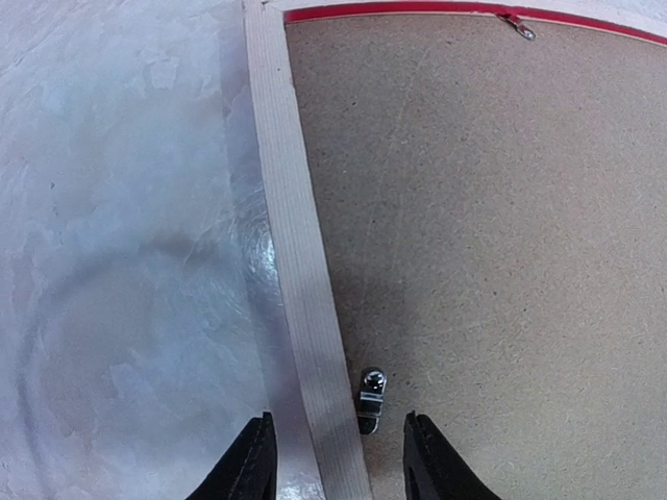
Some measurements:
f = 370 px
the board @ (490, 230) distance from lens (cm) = 12.9
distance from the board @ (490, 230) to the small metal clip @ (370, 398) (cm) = 7.5
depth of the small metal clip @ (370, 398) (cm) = 12.1
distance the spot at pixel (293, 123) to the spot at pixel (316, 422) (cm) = 10.5
